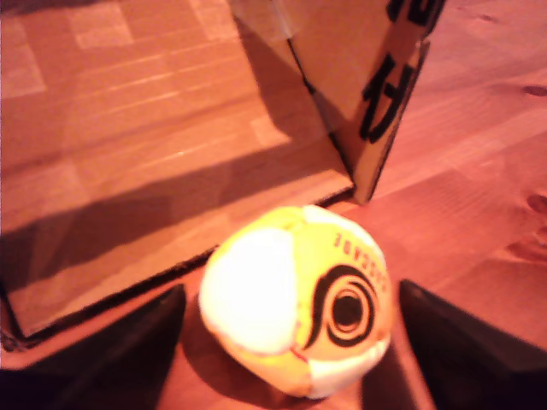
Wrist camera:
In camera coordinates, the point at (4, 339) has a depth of 12.5 centimetres.
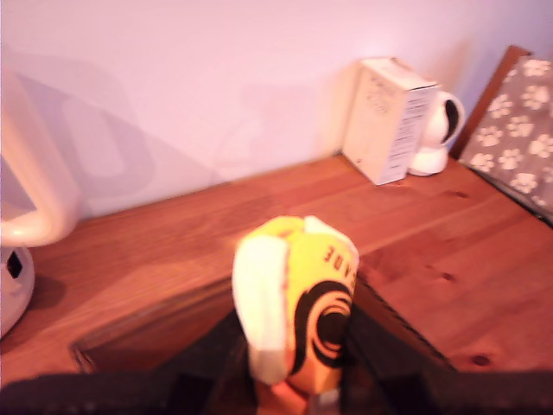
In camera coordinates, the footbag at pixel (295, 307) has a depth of 8.7 centimetres.
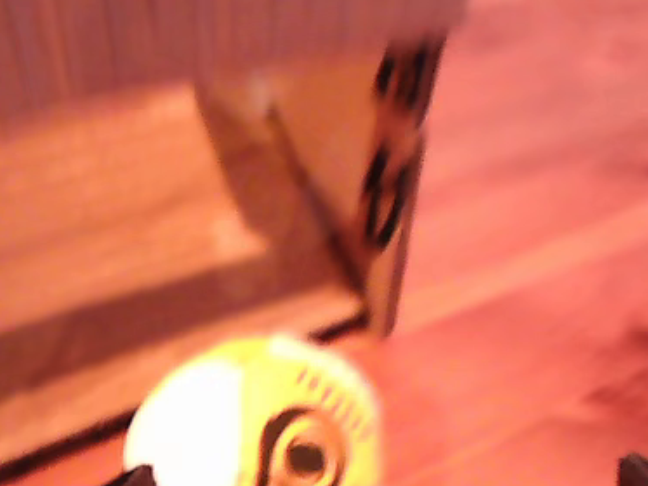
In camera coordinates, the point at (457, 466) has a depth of 21.9 centimetres.
